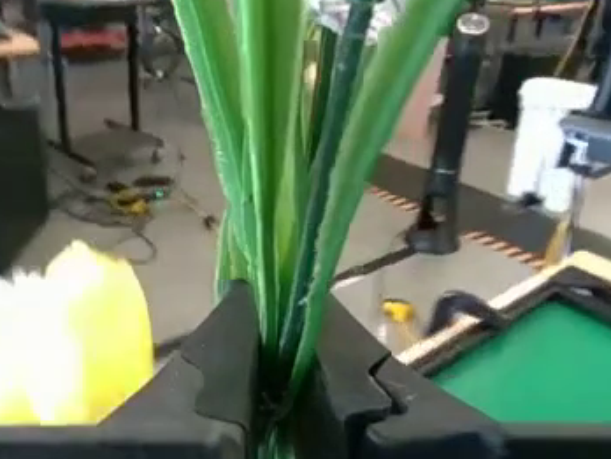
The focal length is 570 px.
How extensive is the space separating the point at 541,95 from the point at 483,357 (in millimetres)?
2745

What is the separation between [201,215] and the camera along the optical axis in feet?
9.23

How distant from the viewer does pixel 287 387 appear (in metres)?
0.09

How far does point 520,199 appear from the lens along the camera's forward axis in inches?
131.05

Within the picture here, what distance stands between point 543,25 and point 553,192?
242.9cm

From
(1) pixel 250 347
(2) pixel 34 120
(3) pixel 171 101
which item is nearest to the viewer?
(1) pixel 250 347

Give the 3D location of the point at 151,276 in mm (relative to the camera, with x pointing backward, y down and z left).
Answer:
(-2278, 195, 632)

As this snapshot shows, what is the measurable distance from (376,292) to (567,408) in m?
1.74

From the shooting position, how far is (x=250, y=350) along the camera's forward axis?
77 mm

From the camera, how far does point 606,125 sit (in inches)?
41.52

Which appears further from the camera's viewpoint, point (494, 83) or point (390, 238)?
point (494, 83)

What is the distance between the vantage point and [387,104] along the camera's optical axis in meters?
0.08

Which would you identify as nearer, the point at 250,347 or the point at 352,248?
the point at 250,347

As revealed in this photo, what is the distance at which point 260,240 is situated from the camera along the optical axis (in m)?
0.09

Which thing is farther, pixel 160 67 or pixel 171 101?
pixel 171 101

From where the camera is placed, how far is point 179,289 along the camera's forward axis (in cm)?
222.2

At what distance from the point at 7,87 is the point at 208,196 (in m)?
1.21

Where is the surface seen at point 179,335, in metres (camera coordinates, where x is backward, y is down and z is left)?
(-1.943, 0.365, 0.438)

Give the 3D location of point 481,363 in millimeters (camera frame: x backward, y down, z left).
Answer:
(-665, 145, -189)

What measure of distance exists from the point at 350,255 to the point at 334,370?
2533 mm

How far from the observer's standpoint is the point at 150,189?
2988 mm

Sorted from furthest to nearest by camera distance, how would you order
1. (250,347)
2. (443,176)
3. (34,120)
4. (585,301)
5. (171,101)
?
(171,101) → (443,176) → (34,120) → (585,301) → (250,347)

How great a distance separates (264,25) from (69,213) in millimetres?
2867
